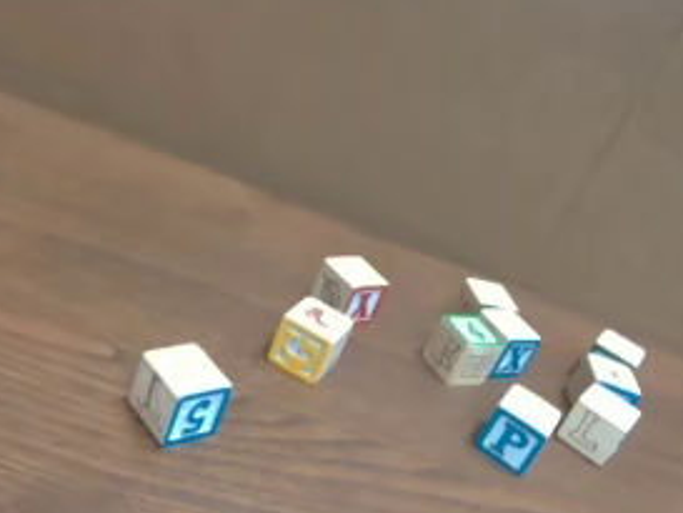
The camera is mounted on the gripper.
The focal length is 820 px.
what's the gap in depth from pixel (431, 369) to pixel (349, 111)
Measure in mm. That's about 122mm.
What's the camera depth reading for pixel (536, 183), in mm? The camera is 619mm from pixel (536, 183).
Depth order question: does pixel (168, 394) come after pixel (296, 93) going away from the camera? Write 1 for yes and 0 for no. 0
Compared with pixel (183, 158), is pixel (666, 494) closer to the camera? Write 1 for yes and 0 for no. 1
